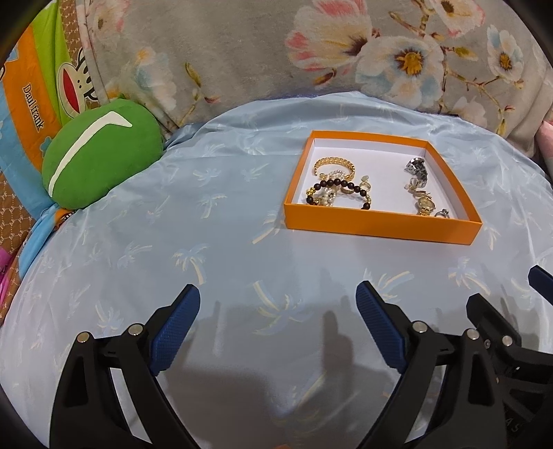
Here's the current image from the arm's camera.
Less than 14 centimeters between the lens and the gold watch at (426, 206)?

no

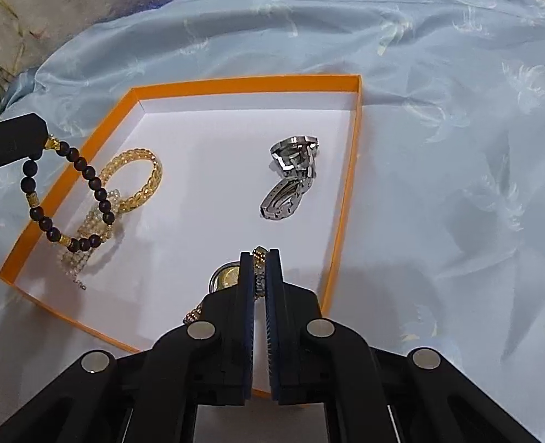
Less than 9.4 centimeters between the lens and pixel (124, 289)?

no

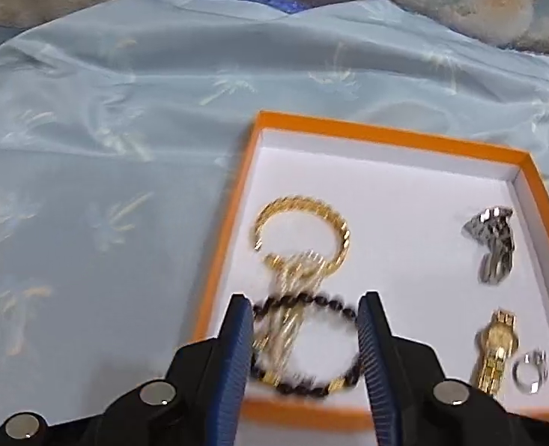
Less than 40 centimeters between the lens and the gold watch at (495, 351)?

yes

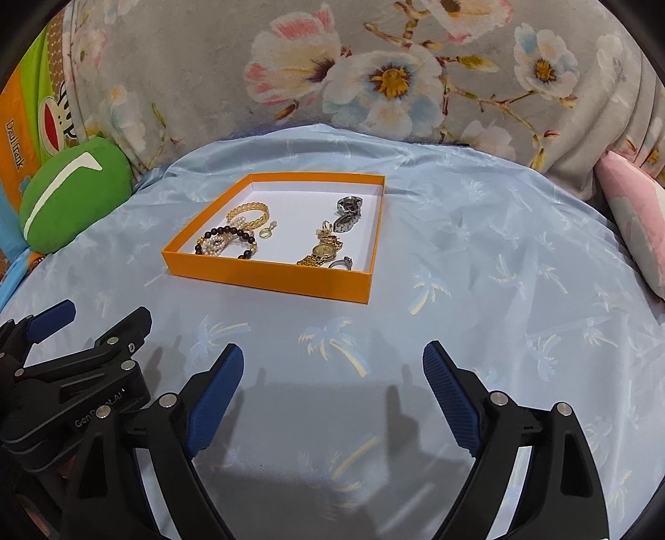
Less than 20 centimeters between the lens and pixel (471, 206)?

no

